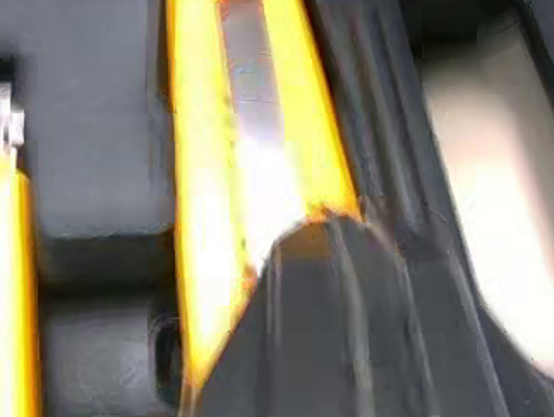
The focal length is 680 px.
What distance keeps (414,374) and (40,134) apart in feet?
0.27

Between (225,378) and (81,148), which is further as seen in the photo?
(81,148)

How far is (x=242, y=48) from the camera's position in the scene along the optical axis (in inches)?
4.53

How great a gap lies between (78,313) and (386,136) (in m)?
0.06

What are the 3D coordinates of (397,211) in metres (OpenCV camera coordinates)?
(0.019, 0.001, 0.105)

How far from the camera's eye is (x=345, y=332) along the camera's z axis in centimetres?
6.2

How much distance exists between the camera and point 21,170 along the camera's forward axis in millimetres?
111

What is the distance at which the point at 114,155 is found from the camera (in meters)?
0.11

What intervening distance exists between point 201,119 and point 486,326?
0.06 m

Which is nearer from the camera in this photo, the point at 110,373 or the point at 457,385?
the point at 457,385

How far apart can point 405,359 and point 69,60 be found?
0.09 metres

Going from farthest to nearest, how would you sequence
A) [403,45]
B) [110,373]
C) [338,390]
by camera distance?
[403,45]
[110,373]
[338,390]

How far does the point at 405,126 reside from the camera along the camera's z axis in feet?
0.39

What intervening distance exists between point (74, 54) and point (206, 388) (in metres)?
0.08

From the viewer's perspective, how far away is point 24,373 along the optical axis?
0.302 ft

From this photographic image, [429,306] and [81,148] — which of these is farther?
[81,148]

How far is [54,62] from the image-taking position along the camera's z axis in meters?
0.12

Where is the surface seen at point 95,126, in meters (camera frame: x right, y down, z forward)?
(-0.031, -0.014, 0.116)

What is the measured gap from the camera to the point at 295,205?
97mm

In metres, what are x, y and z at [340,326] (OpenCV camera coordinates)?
(0.006, 0.011, 0.063)

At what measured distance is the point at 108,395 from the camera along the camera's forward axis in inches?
3.73

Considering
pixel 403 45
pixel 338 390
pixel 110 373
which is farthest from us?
pixel 403 45
